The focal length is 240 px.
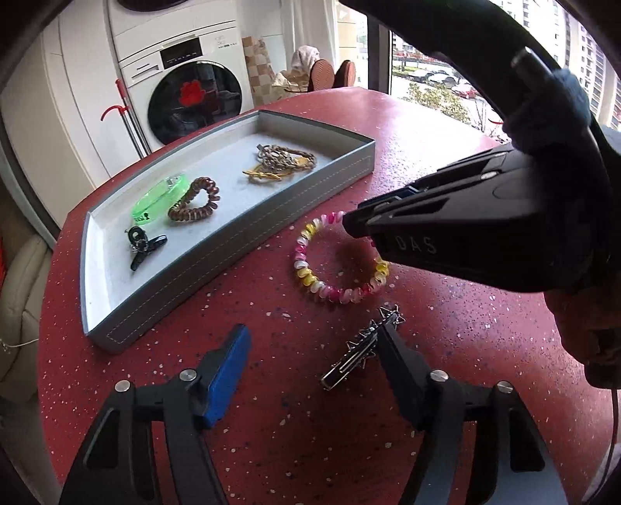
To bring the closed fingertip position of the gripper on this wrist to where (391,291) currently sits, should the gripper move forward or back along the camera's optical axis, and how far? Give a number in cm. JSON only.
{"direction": "forward", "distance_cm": 1.9}

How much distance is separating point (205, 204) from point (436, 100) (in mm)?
4676

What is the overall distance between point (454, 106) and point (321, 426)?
15.256 feet

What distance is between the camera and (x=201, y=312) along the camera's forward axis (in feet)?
0.49

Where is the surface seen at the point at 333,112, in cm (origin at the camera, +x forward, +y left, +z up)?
(36.1, -3.5, 27.2)

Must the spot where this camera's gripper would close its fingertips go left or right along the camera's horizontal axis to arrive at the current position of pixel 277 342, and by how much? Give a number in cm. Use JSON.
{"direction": "left", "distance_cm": 2.1}

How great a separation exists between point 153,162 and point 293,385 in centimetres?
30.8

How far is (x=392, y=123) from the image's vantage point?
1.050 ft

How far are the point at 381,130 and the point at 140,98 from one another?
1.14 meters

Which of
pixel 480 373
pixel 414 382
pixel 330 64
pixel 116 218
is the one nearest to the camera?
pixel 414 382

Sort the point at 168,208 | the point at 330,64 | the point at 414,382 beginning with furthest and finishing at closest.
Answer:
the point at 330,64 > the point at 168,208 > the point at 414,382

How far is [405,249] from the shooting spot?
78 mm

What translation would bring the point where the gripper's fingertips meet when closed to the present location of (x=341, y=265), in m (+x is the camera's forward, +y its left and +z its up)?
(0.034, -0.020, 0.035)

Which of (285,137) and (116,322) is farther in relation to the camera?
(285,137)

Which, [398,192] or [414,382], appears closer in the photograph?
[414,382]

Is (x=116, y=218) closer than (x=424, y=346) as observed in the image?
No

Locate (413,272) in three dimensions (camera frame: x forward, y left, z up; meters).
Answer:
(0.156, -0.069, -0.005)

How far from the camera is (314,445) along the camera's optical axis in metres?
0.10

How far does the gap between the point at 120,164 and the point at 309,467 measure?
4.539 feet

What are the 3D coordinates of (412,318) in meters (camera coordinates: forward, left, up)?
(0.137, -0.061, -0.032)

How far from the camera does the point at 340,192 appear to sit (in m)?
0.21

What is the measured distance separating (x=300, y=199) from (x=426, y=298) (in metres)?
0.12

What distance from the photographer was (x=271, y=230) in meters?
0.18

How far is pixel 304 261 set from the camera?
0.16 metres

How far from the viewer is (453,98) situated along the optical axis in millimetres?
2824

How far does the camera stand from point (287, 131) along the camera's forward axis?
0.29 metres

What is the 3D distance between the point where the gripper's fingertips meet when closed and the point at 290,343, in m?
0.02
